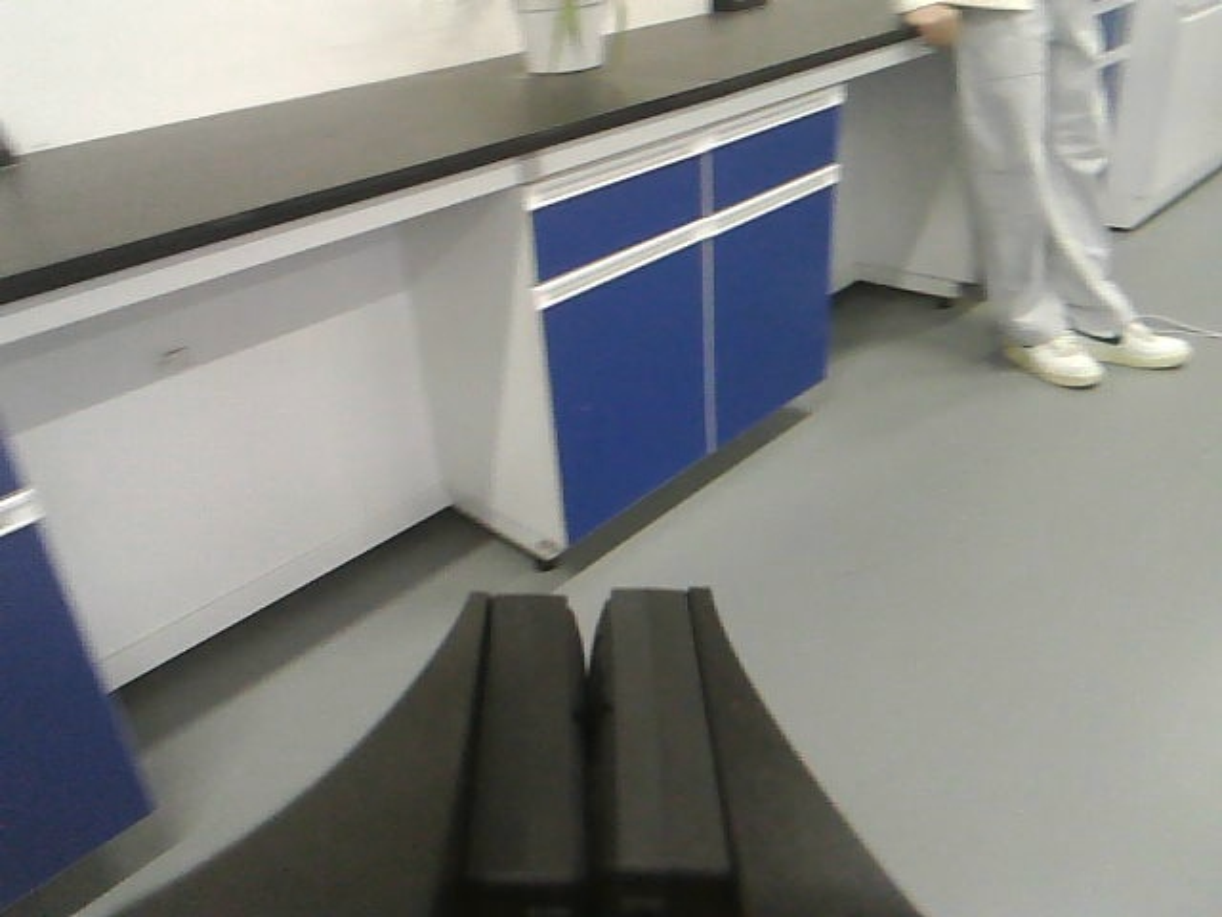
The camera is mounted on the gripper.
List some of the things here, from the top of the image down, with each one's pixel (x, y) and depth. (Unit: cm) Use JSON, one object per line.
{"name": "blue cabinet", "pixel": [682, 298], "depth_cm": 160.2}
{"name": "white shoe", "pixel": [1137, 344], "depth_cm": 212.9}
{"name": "white shoe", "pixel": [1062, 360], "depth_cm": 209.3}
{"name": "blue cabinet", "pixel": [69, 784], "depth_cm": 107.3}

